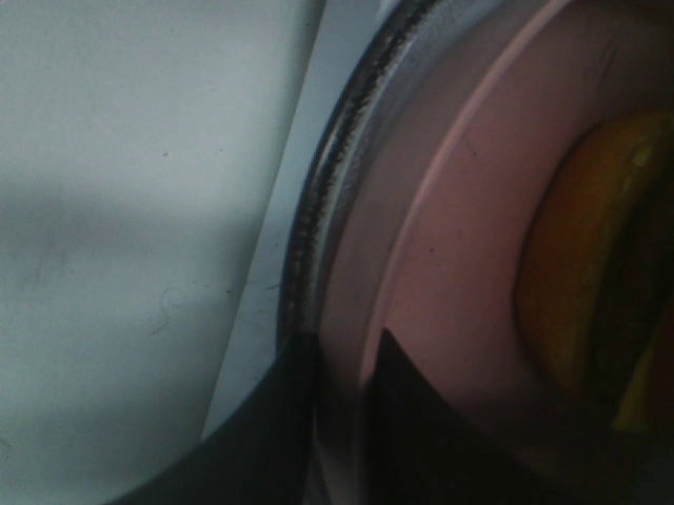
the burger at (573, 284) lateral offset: 0.06 m right
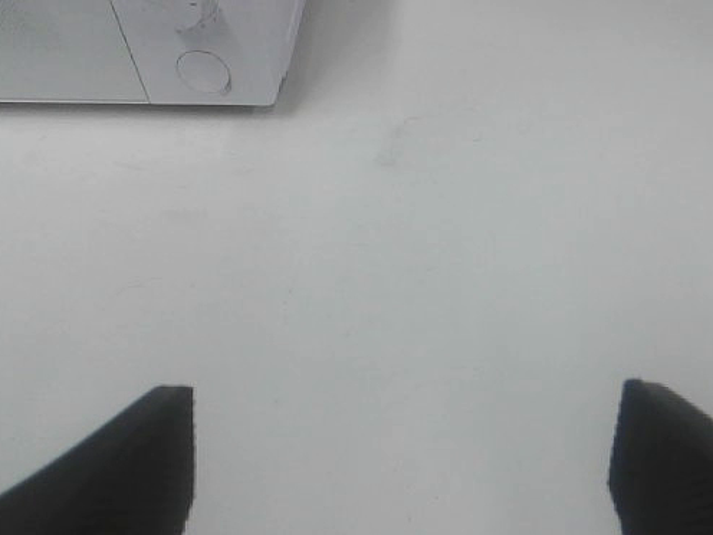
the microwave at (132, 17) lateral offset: 0.17 m left
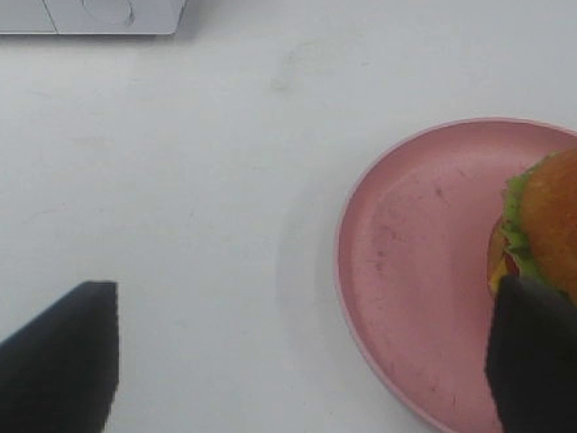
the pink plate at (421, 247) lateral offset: 0.08 m right
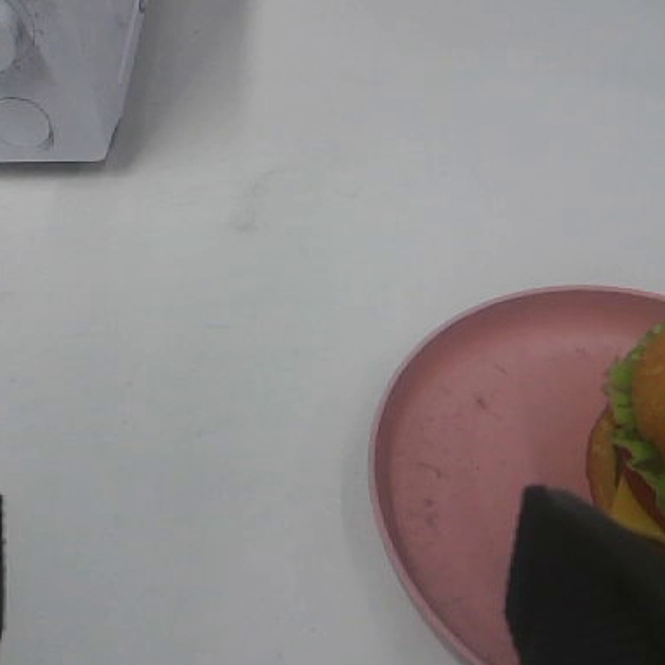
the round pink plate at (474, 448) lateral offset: 0.10 m right
